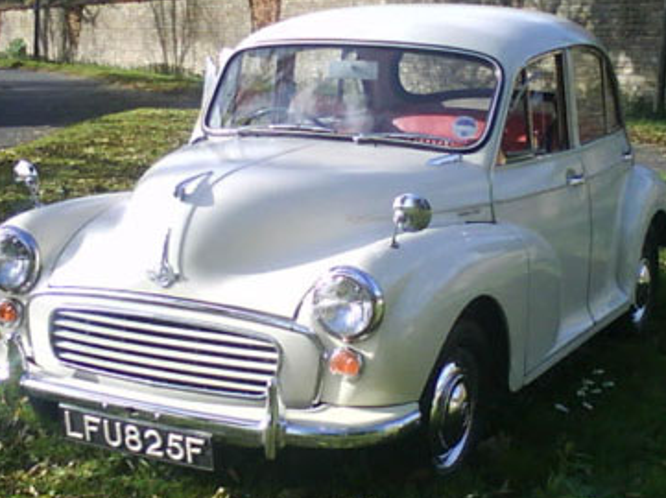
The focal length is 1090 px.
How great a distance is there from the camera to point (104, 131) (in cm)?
1507

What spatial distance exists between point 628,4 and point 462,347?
16463mm

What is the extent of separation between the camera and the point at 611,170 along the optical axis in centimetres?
560

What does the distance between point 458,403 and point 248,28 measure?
88.7ft

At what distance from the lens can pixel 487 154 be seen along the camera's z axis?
454 centimetres

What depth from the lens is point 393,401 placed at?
141 inches

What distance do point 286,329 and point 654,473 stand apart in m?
1.60

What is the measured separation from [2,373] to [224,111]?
5.84 feet

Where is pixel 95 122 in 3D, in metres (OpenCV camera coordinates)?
(-3.62, -1.92, 16.61)

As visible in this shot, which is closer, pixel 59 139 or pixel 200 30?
pixel 59 139

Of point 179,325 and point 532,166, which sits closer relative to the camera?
point 179,325

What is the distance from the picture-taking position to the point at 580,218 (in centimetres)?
511

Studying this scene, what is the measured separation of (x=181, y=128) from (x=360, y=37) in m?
10.5

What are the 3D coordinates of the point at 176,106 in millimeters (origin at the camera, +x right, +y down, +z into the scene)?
(-2996, -2734, 20863)

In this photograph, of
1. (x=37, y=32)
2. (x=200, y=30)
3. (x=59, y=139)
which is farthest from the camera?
(x=37, y=32)

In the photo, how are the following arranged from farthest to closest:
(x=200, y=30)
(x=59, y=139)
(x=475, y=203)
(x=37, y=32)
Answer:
(x=37, y=32)
(x=200, y=30)
(x=59, y=139)
(x=475, y=203)

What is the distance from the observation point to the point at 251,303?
3.63 metres

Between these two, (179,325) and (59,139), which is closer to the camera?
(179,325)

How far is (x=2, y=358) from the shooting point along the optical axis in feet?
13.3

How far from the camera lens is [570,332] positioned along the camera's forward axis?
4.85 m

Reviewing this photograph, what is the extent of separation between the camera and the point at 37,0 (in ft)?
130

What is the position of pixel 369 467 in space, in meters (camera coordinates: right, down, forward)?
(0.13, 0.78, 3.88)

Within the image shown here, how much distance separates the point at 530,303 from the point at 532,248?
0.22 metres
